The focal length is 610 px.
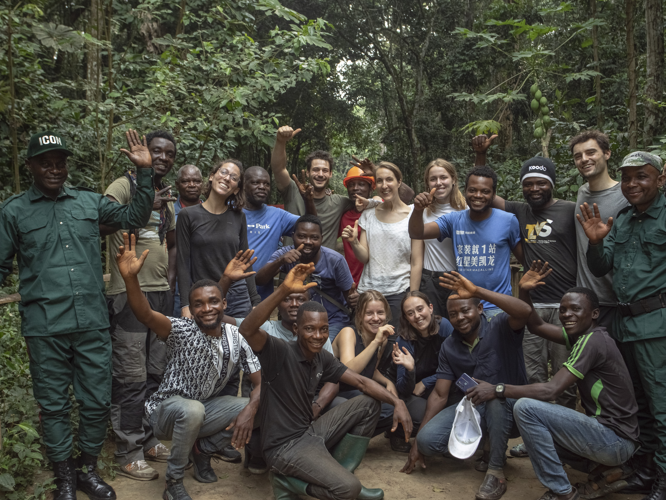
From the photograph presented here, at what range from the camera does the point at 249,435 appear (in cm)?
393

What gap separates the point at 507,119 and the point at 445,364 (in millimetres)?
11635

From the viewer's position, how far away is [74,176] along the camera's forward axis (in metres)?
9.10

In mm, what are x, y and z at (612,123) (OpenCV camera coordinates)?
(4519, -2045, 9831)

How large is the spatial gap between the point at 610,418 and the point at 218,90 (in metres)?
6.15

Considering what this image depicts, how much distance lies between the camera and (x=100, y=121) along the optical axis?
26.1 feet

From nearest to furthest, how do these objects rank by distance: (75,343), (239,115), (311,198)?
(75,343) < (311,198) < (239,115)

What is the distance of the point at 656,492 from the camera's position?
3704mm

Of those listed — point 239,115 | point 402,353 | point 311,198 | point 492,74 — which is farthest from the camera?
point 492,74

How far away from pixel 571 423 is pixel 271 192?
1207 centimetres

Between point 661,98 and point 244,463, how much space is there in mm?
8466

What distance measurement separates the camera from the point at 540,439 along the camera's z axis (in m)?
3.77

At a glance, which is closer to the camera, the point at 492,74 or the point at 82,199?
the point at 82,199

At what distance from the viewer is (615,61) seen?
47.8 feet

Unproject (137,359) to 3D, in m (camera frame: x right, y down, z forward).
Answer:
(-1.42, 0.79, 4.44)

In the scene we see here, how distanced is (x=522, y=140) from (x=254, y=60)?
30.9 feet

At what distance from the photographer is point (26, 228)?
3.76 meters

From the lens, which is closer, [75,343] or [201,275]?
[75,343]

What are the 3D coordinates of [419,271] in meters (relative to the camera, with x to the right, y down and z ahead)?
(0.72, 0.18, 5.11)

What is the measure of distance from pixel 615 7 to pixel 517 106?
3430 mm

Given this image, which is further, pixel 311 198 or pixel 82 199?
pixel 311 198

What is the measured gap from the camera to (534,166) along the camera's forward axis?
15.0 feet

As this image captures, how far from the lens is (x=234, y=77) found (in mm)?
8322
